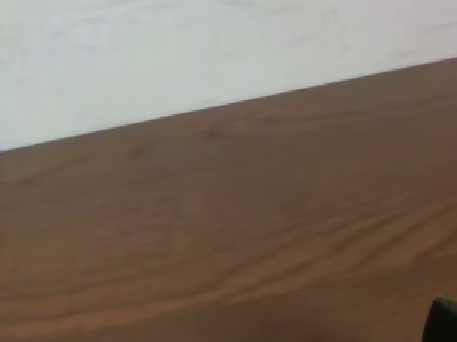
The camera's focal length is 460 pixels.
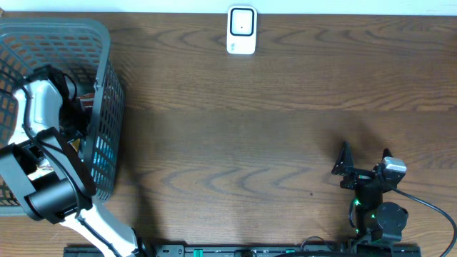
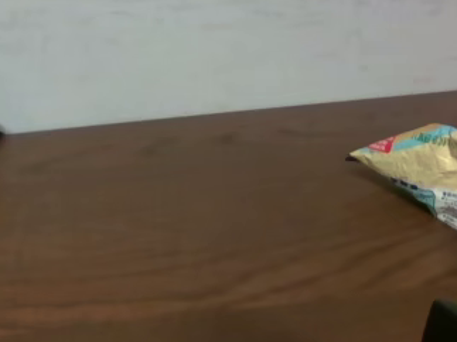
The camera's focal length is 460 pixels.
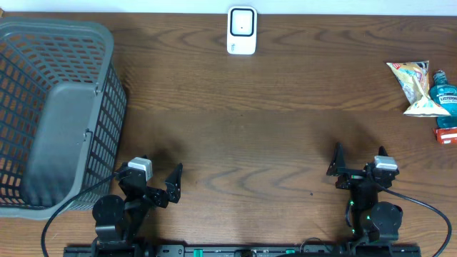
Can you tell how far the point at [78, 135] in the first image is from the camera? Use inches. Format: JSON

{"estimate_in": 23.5}

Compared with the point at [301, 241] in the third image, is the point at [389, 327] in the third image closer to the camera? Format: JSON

{"estimate": true}

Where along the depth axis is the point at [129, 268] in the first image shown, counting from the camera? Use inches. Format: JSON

{"estimate_in": 14.2}

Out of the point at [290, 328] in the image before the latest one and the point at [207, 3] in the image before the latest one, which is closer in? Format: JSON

{"estimate": "point at [290, 328] in the image before the latest one"}

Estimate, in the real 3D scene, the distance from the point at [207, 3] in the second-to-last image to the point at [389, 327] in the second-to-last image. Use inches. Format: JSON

{"estimate_in": 15.0}

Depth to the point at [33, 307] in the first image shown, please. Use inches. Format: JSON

{"estimate_in": 13.2}

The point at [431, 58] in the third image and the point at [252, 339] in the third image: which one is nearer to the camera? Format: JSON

{"estimate": "point at [252, 339] in the third image"}

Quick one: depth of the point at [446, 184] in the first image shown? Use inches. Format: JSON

{"estimate_in": 16.1}

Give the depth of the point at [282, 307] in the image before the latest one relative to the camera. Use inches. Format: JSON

{"estimate_in": 12.3}

